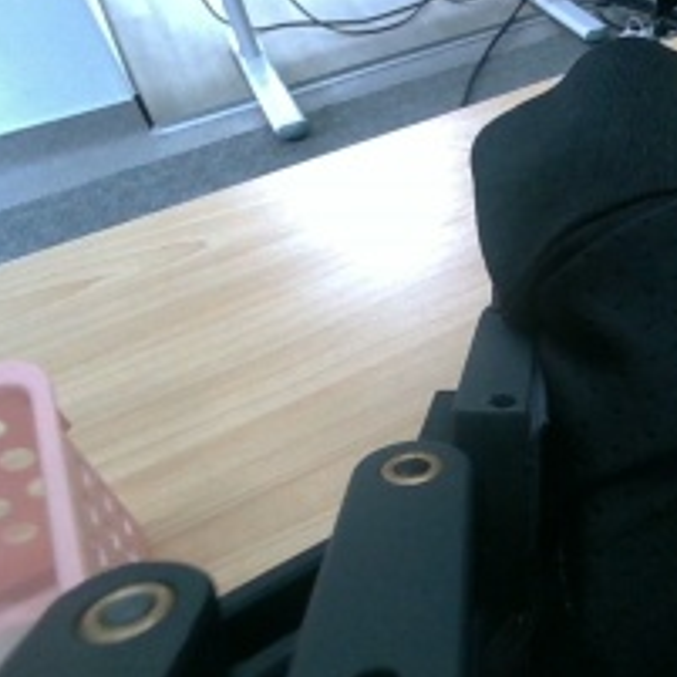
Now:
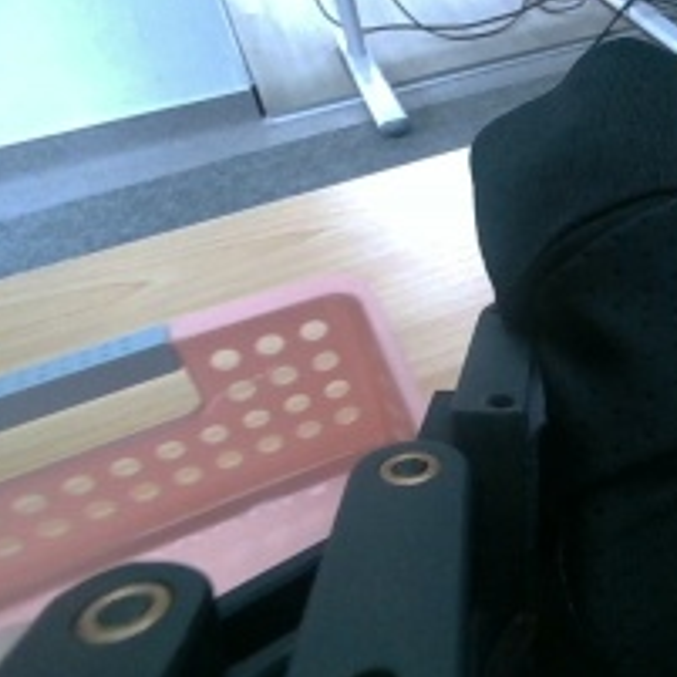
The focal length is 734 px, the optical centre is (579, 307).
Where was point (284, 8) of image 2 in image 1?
[173, 9]
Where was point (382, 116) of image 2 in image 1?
[278, 119]
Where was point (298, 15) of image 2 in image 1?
[187, 15]
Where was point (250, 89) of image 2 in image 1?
[134, 98]
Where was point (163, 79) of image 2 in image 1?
[34, 92]
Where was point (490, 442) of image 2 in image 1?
on the gripper
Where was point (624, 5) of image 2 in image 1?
out of view
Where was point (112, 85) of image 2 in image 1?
out of view
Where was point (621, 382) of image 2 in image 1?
on the gripper
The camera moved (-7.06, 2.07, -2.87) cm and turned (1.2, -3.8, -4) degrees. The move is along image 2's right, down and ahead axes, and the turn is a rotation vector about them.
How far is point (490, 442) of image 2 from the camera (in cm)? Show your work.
In image 1: it moves with the camera, so can't triangulate
Estimated depth ≈ 7.3 cm
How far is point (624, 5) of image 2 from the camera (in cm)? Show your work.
In image 1: out of view, so can't triangulate
Estimated depth ≈ 204.0 cm
